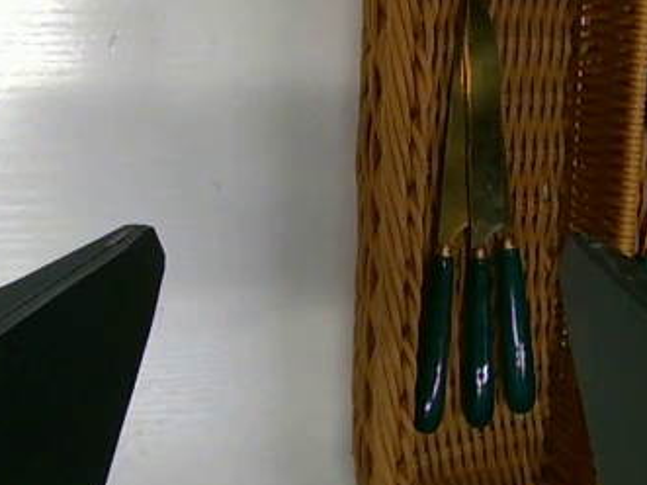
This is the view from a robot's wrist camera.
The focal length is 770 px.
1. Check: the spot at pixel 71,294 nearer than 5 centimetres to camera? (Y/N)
N
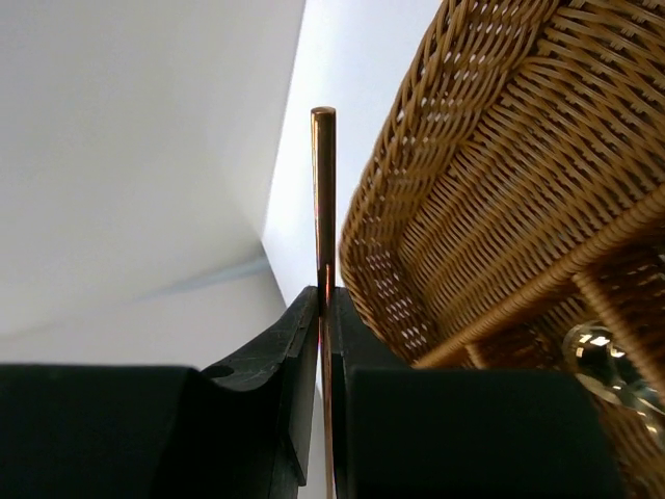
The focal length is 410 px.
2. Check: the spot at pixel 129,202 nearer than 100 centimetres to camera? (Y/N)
Y
